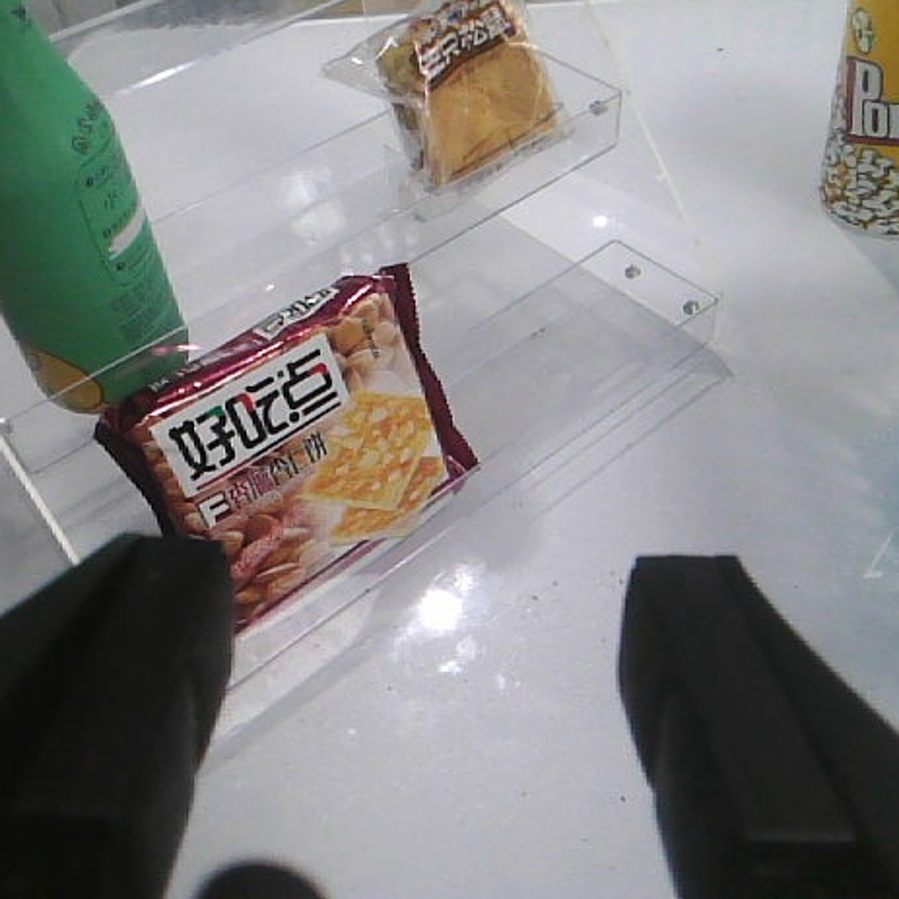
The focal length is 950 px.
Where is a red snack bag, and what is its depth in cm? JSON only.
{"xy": [296, 447], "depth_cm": 39.5}
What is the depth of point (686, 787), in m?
0.09
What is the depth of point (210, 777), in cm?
39.1
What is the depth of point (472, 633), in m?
0.43
